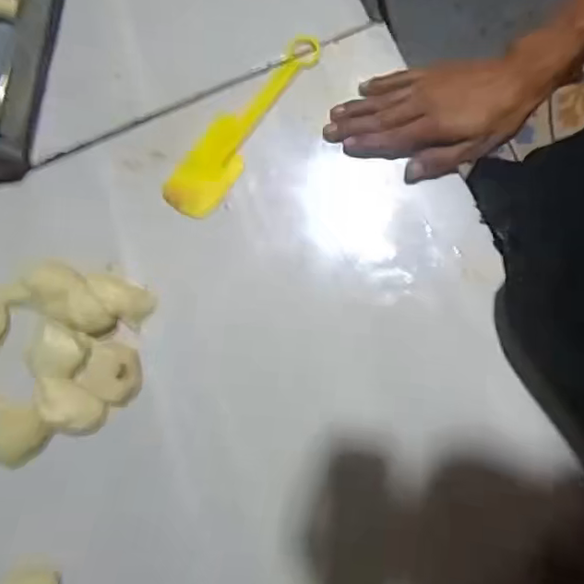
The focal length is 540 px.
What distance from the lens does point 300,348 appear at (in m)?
0.463

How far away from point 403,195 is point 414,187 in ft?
0.037

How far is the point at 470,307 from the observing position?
0.444 meters

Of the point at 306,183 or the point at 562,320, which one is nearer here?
the point at 562,320

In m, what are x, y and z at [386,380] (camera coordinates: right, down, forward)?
(0.078, 0.071, 0.451)

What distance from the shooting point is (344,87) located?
1.522ft

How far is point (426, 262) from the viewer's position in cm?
45.7

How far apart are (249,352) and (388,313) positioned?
4.79 inches

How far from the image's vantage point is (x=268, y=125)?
47.1 cm

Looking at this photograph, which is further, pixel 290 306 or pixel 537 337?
pixel 290 306

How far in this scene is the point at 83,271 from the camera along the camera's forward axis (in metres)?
0.460

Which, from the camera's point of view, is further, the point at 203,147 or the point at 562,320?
the point at 203,147

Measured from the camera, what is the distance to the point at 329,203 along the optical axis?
47.3cm

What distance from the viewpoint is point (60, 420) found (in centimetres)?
45.9

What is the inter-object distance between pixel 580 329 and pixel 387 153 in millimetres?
209

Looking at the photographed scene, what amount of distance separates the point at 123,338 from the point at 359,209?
0.736 feet

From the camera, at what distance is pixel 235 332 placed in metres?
0.467

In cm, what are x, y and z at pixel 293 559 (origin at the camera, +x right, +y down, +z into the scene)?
(0.2, 20.3, 43.9)

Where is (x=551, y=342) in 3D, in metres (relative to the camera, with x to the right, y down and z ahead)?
(0.203, 0.039, 0.420)

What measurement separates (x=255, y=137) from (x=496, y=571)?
0.395 m

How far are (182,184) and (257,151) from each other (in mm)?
71
